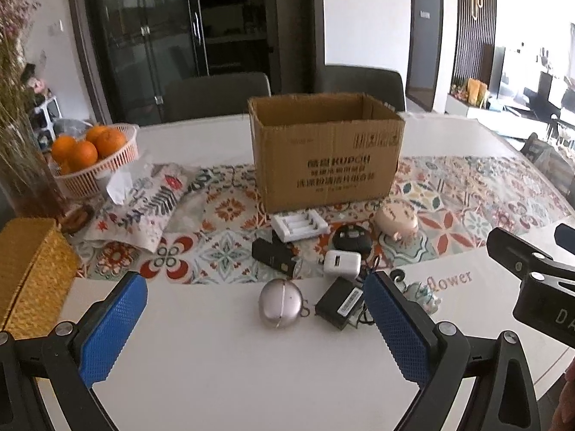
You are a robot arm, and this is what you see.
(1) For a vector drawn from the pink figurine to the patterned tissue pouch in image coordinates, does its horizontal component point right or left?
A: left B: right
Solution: A: left
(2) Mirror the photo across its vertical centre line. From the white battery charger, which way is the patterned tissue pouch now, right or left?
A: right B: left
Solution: A: right
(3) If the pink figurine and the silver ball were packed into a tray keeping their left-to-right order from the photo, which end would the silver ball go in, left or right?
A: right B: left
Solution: B: left
